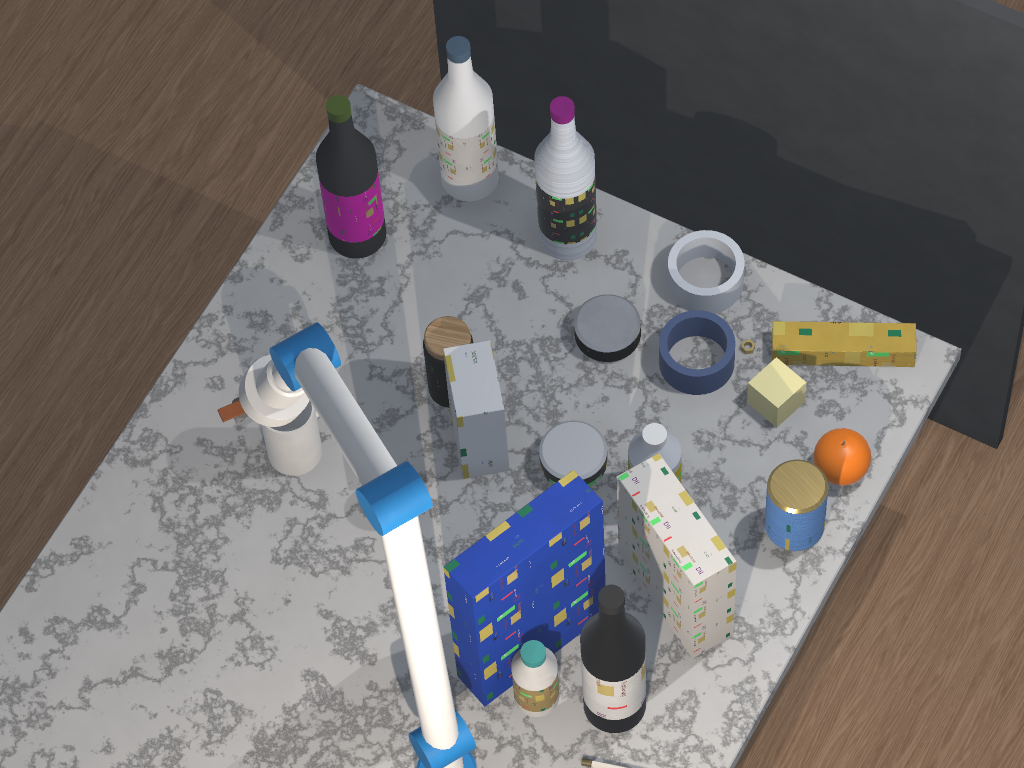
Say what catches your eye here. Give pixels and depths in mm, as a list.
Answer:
- can (573, 452): 4185 mm
- bottle (535, 679): 3968 mm

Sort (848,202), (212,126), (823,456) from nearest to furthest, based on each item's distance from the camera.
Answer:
(823,456) < (848,202) < (212,126)

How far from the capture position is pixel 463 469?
4.190 m

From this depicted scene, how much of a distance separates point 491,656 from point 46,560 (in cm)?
60.6

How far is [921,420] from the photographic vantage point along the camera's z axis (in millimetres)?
4230

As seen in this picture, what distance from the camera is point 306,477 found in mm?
4223

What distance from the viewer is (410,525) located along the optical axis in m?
3.450

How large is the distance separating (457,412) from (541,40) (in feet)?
2.457

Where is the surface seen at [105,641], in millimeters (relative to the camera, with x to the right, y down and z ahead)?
(-499, 316, 4123)

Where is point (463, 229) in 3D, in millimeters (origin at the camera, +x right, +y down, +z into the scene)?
(-63, -202, 4392)

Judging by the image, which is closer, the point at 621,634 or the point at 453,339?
the point at 621,634

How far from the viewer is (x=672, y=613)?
405.8 centimetres

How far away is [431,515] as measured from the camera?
419.0cm

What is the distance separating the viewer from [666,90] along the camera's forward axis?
4558mm

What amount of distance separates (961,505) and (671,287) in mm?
770

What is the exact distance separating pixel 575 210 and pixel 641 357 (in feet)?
0.677

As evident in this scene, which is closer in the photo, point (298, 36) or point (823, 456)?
point (823, 456)

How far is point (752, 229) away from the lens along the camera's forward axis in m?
4.745
